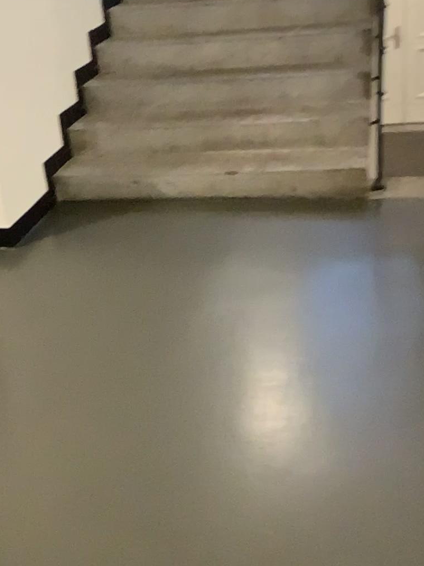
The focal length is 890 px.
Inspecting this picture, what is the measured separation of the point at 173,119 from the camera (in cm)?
455

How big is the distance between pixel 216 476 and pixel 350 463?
13.9 inches

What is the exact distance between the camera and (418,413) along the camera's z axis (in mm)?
2524

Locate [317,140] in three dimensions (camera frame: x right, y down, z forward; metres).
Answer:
(0.51, -0.69, 4.30)

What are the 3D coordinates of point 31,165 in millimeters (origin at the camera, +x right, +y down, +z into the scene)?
(-822, -536, 4004)

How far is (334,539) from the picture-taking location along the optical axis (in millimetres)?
2098

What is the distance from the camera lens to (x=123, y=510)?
2.25 m

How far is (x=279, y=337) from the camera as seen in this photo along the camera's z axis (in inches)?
116

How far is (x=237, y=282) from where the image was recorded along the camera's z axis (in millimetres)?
3352

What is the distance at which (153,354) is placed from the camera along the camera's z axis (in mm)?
2926

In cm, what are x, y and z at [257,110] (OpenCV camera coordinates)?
(23, -88, 450)

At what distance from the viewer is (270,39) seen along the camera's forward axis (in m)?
4.83

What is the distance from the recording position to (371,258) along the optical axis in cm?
347

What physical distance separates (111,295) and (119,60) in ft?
6.72
